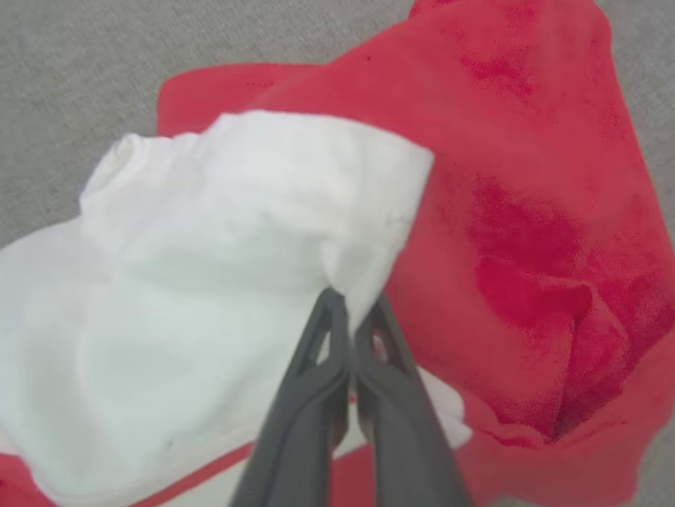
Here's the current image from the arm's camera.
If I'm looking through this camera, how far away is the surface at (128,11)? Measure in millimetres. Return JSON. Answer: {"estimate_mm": 242}
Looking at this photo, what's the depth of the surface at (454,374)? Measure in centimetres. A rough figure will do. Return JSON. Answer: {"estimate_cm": 14}
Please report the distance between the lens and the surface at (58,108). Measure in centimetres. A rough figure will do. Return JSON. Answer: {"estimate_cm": 22}
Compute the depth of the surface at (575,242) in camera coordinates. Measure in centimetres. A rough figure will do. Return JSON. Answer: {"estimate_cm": 16}
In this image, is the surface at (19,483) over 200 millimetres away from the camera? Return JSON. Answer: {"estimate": false}
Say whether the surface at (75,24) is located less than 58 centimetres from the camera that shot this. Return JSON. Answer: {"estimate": true}
